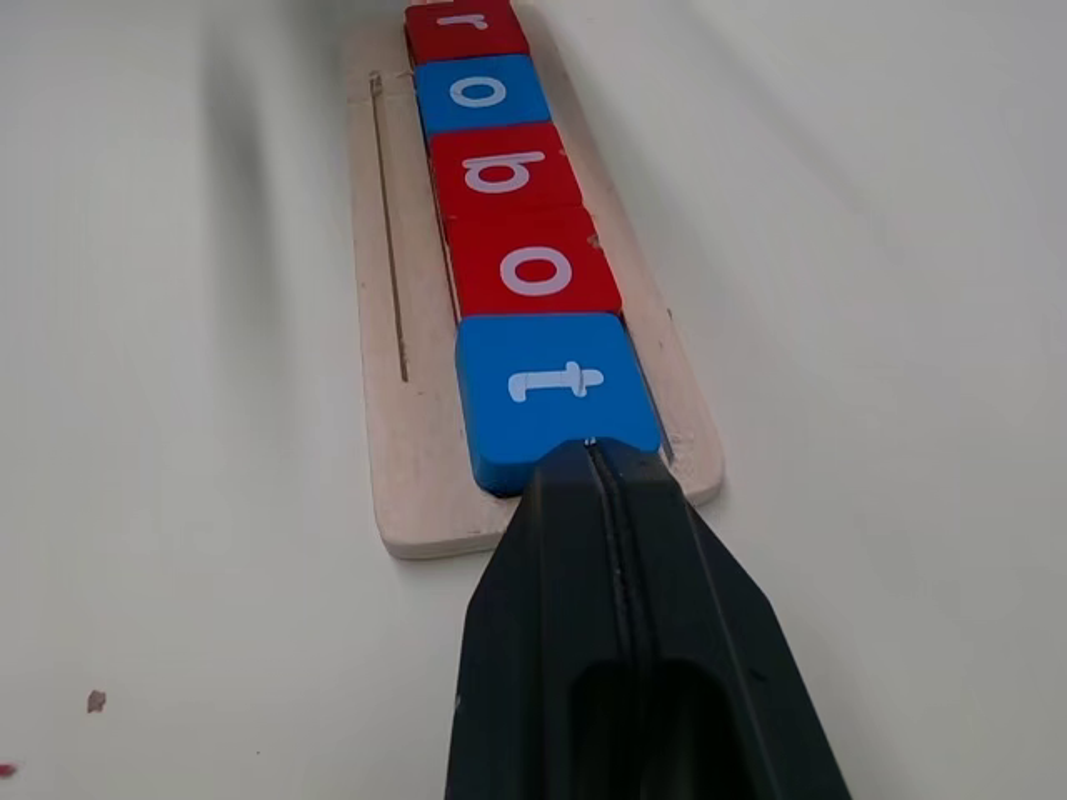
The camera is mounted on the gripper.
| the red block at [539, 262] distance from lens | 0.136 m |
| the red block at [539, 262] grip opening | 0.032 m |
